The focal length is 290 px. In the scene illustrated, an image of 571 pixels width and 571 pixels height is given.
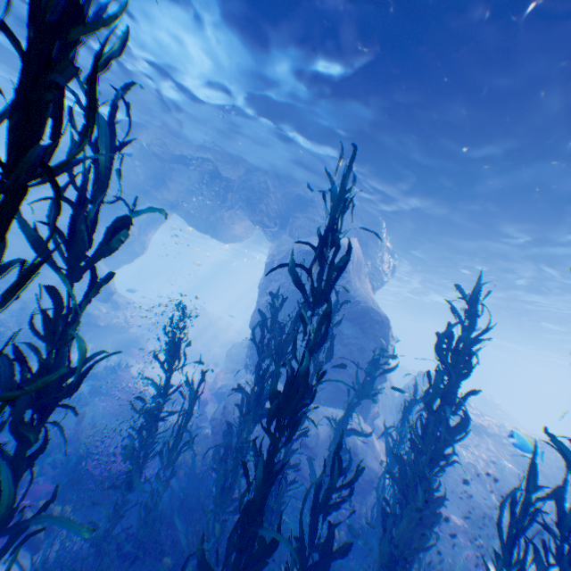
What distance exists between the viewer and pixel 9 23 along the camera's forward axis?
408 inches

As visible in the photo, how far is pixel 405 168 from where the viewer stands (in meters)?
10.8

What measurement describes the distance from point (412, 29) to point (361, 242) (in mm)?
10180

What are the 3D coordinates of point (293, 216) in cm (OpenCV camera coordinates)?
(40, -365, 1509)

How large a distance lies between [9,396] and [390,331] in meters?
11.0

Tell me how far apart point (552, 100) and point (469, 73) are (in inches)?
78.8

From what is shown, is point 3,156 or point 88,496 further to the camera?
point 3,156

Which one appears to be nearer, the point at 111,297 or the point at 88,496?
the point at 88,496

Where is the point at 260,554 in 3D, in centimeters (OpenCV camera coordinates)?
(-32, 334, 354)

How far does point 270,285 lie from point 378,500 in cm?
1007

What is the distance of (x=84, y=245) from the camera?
3213mm

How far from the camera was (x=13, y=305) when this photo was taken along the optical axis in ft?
51.7

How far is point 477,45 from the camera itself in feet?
19.7

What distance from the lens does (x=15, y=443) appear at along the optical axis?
7.93 metres

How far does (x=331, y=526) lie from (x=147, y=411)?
401 cm

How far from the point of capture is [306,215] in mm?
14773

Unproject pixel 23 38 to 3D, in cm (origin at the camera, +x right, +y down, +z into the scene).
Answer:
(-1002, -944, 1093)

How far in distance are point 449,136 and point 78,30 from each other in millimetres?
9788

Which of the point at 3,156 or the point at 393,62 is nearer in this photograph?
the point at 393,62

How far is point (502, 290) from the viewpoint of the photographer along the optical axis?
67.9ft

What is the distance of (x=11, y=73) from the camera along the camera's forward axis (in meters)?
13.9

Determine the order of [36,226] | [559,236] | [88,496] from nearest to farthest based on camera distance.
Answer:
[36,226] < [88,496] < [559,236]

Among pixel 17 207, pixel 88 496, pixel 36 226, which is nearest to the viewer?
pixel 17 207
